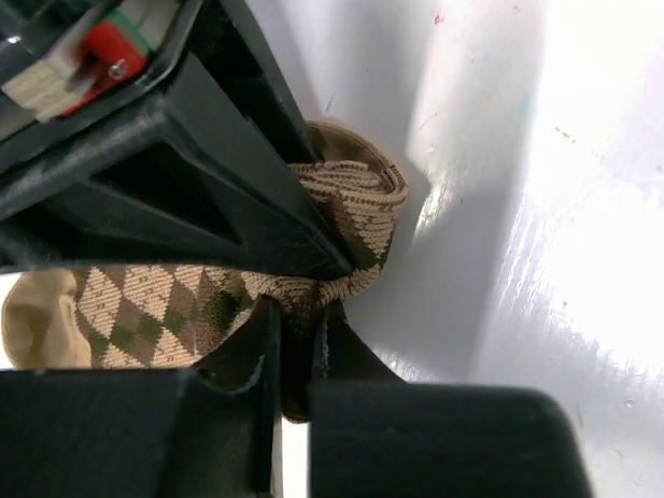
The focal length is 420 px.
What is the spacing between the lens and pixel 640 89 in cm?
11.0

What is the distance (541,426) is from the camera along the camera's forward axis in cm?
3.3

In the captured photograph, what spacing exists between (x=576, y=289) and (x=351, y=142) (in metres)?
0.081

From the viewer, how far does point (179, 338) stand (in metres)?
0.149

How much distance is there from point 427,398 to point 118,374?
0.084 feet

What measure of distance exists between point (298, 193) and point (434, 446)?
76mm

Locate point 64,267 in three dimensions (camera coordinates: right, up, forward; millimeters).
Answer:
(-64, -4, 99)

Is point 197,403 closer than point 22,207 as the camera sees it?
Yes

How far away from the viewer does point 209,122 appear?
0.236ft

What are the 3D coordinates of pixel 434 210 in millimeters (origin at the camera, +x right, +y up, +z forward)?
(33, 13, 138)

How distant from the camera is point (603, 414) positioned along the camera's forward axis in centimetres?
12.7

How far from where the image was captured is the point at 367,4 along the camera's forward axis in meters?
0.135

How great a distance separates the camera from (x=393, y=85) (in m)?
0.136

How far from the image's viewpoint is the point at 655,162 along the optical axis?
11.1 centimetres

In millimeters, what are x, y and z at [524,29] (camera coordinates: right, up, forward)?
(54, 62, 118)

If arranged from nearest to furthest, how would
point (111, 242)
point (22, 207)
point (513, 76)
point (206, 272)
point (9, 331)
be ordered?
point (22, 207), point (111, 242), point (513, 76), point (206, 272), point (9, 331)

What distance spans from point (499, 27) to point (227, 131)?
0.091 metres

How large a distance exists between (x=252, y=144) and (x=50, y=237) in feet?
0.171

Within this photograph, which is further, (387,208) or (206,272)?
(206,272)

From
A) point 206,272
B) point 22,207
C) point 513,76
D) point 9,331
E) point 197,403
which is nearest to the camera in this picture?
point 197,403

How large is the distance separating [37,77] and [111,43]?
0.011m

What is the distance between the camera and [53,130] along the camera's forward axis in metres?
0.070

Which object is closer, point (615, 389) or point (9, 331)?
point (615, 389)
